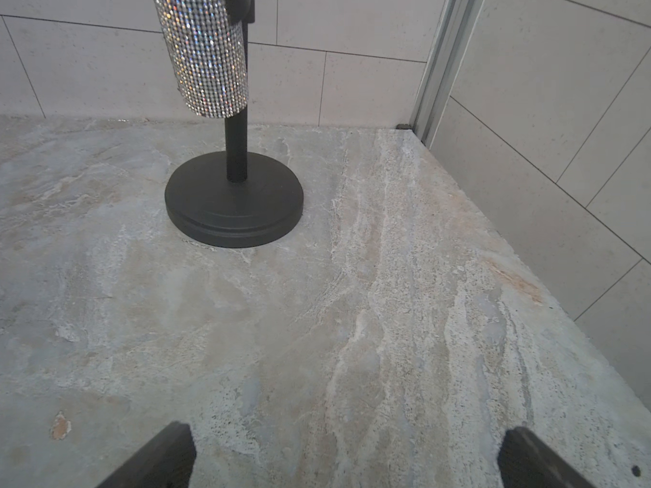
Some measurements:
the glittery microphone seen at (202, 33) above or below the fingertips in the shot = above
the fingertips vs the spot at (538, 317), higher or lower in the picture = lower
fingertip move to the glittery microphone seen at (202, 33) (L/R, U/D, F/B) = 7.8 cm to the left, 10.7 cm up and 13.6 cm forward
